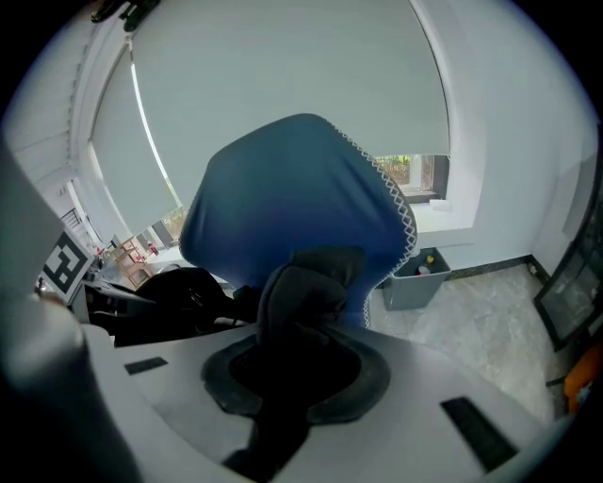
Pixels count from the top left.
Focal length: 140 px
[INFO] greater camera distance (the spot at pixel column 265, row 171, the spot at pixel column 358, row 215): spot at pixel column 265, row 171
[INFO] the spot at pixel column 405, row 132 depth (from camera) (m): 0.42
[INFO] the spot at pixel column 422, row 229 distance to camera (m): 0.48
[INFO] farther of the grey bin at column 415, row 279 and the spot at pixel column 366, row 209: grey bin at column 415, row 279
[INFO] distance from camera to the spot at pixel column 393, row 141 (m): 0.46
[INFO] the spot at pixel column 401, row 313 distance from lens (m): 0.56
